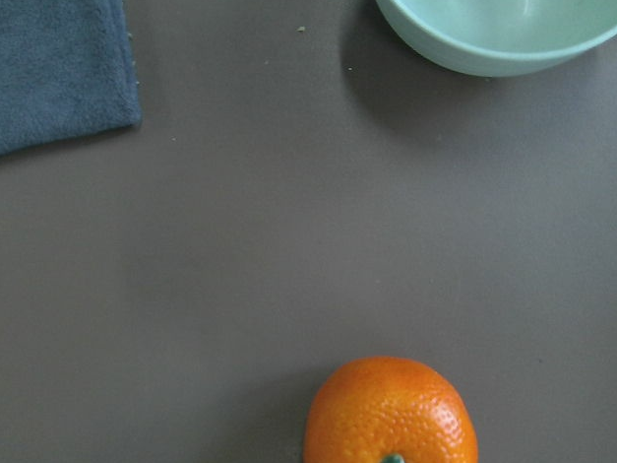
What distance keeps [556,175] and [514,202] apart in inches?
1.05

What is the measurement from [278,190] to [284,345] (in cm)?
8.0

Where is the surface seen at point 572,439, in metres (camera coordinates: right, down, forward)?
(0.128, 0.101, 0.219)

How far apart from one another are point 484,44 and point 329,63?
0.083 meters

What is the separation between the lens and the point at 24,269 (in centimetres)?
24.0

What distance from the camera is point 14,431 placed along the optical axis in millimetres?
229

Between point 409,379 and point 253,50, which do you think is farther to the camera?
point 253,50

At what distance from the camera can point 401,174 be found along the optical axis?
23.9 centimetres

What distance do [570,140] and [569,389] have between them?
0.416 feet

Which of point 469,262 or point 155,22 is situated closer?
point 469,262

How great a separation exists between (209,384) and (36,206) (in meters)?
0.132

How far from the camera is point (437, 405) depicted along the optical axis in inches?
6.99

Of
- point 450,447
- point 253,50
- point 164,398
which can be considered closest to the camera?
point 450,447

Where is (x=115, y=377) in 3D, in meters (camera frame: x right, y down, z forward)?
(-0.097, 0.074, 0.231)

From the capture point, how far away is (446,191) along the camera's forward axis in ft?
0.777

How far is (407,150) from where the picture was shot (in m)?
0.240

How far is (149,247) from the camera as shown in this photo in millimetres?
239

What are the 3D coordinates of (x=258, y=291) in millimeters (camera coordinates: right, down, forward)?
(-26, 31, 234)

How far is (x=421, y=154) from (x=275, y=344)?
0.125 metres

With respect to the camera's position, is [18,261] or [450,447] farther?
[18,261]

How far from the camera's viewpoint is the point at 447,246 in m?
0.233

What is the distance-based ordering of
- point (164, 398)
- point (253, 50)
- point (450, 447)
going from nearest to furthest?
point (450, 447)
point (164, 398)
point (253, 50)

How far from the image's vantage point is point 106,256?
23.9 centimetres
